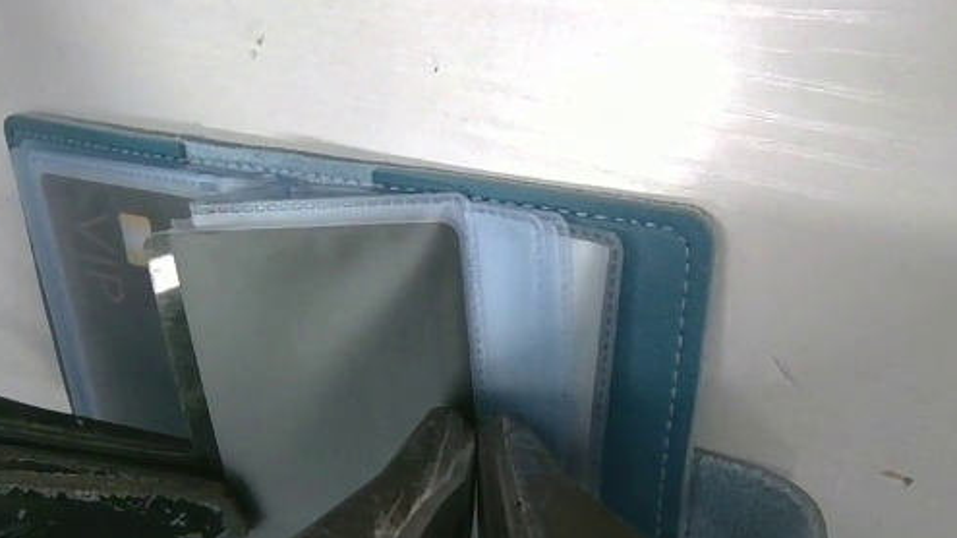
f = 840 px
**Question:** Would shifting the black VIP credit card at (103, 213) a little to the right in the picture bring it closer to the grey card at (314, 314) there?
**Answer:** Yes.

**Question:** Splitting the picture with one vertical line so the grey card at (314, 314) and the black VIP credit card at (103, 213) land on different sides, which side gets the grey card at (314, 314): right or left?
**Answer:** Right.

